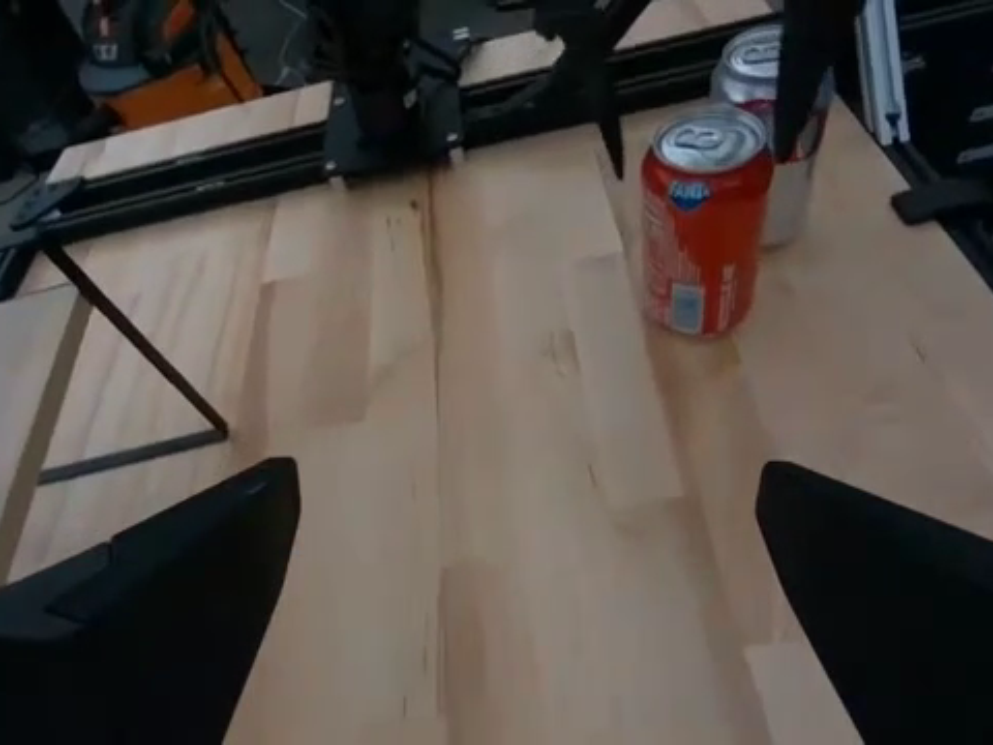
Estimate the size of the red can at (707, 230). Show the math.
True size ≈ 12.7 cm
Edges: (707, 106), (707, 336)
Apparent size = 336 − 106 = 230 px
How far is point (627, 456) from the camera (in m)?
0.373
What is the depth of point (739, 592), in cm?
31.7
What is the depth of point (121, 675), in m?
0.062
